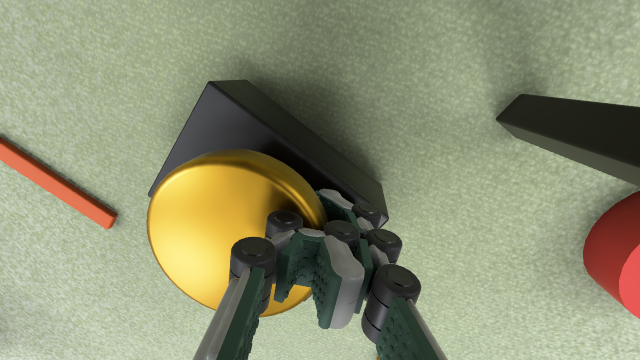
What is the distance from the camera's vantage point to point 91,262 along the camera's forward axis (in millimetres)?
285

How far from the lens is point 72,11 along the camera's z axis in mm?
198

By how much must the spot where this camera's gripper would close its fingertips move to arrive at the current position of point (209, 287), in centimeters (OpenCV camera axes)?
(-6.6, 3.6, -0.7)

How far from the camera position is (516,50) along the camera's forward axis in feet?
0.566

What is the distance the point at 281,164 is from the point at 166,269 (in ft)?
0.267

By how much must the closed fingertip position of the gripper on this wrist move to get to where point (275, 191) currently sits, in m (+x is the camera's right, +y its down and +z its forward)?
(-0.028, -0.015, -0.032)

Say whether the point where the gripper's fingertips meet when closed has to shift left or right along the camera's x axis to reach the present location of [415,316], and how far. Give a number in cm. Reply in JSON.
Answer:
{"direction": "right", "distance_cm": 1.8}

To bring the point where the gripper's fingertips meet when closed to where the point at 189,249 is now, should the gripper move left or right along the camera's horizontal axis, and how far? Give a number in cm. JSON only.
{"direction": "left", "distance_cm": 7.3}

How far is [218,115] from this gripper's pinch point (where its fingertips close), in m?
0.087

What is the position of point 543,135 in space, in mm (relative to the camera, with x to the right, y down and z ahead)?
(113, -22, 139)

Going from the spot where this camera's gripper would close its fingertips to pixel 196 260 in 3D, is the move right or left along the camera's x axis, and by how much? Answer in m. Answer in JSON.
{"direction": "left", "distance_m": 0.070}

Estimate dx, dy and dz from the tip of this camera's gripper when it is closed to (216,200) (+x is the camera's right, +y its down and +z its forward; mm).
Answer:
(-55, -10, -26)

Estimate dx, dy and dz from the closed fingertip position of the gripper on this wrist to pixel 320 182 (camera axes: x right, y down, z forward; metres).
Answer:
(-0.009, -0.018, 0.013)

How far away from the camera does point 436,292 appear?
0.802ft

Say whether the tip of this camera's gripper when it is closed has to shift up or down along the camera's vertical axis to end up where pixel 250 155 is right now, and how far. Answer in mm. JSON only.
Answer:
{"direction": "up", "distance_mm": 30}

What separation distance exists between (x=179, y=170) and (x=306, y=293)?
3.23 inches

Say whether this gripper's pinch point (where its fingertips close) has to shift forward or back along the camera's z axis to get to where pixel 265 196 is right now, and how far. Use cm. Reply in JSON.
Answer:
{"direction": "back", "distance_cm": 3.0}

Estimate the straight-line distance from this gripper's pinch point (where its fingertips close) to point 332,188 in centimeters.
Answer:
2.0

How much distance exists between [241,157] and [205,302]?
8.3 centimetres

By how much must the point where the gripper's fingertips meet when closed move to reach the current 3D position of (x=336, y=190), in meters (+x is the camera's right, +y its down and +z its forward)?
(0.000, -0.013, 0.014)
